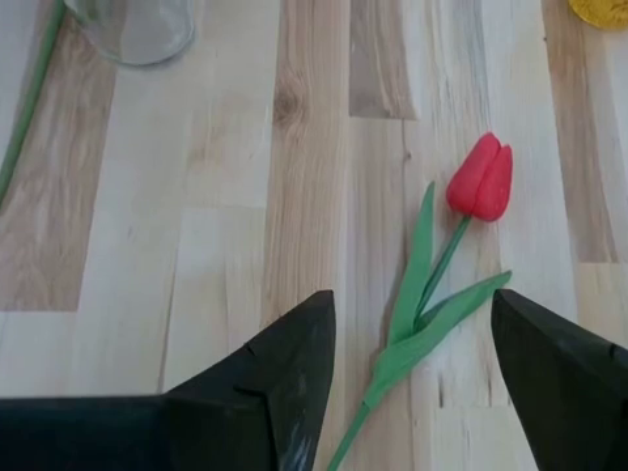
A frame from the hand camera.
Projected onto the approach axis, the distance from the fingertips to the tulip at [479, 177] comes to 11.8 cm.
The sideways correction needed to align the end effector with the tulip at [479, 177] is 4.3 cm right.
